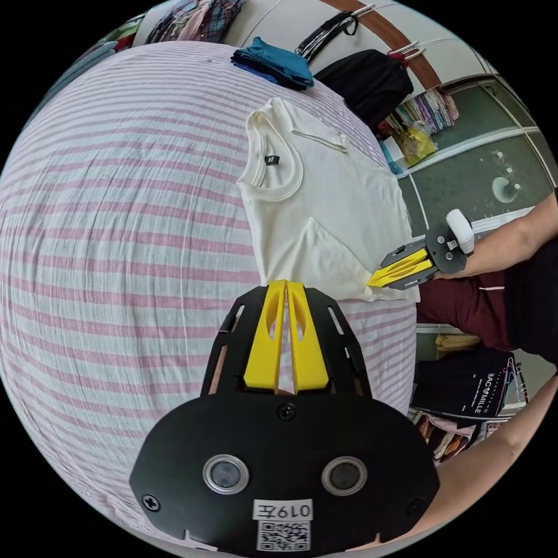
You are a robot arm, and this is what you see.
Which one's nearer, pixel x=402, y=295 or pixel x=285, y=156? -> pixel x=285, y=156
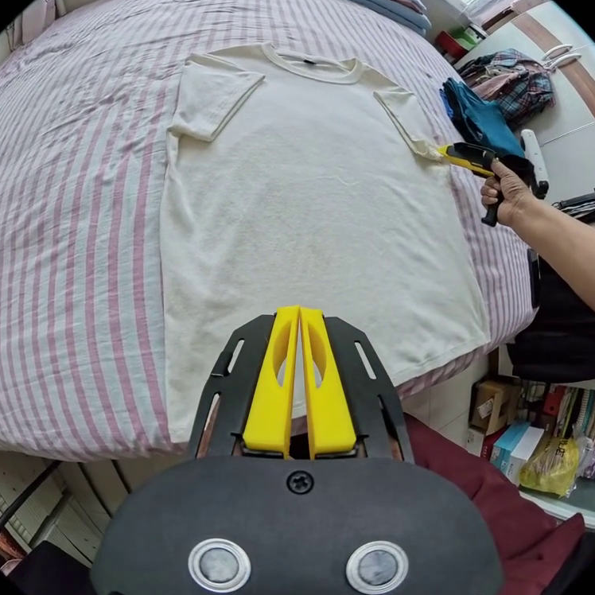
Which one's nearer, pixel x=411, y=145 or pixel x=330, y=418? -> pixel x=330, y=418
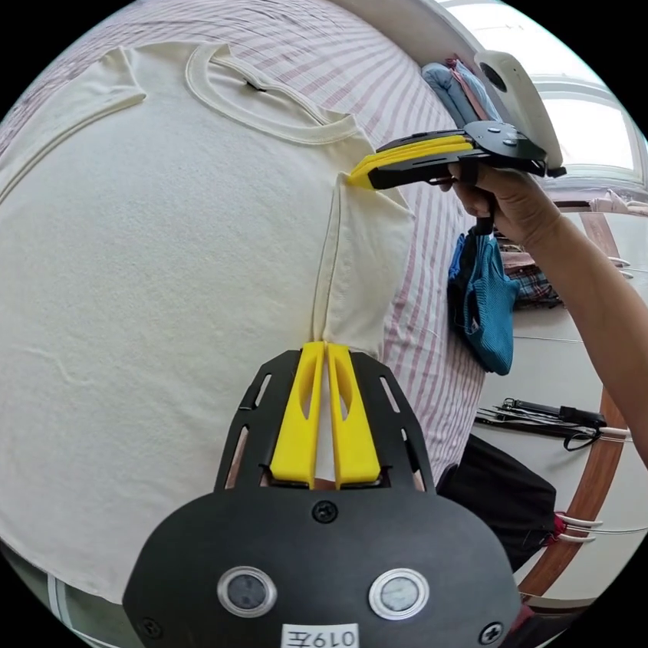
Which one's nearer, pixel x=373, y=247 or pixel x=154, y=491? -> pixel x=154, y=491
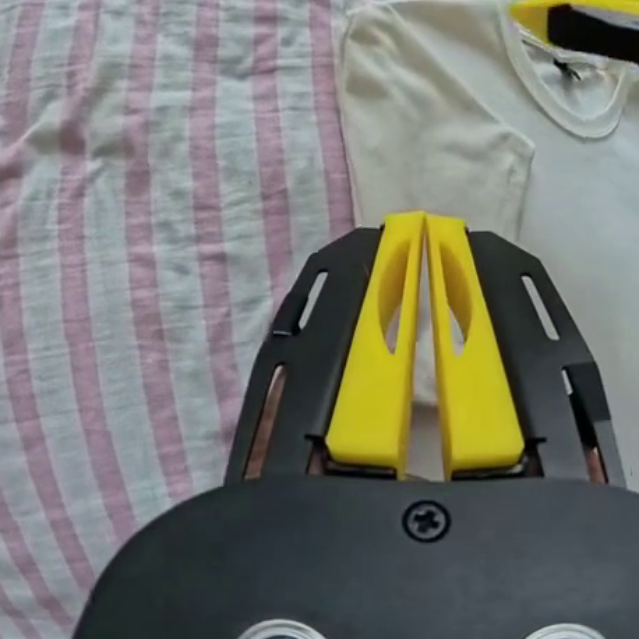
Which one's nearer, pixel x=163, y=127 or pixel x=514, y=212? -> pixel x=163, y=127
